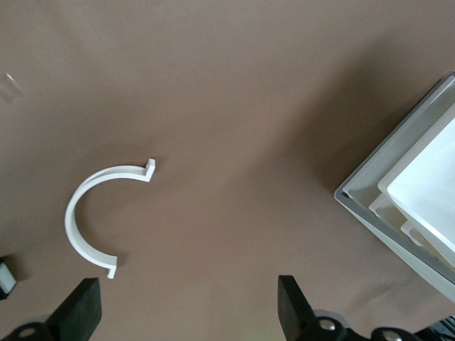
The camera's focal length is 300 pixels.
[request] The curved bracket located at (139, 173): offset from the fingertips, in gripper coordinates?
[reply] 86 mm left, 34 mm up, 250 mm forward
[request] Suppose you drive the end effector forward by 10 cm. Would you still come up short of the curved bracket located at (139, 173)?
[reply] Yes
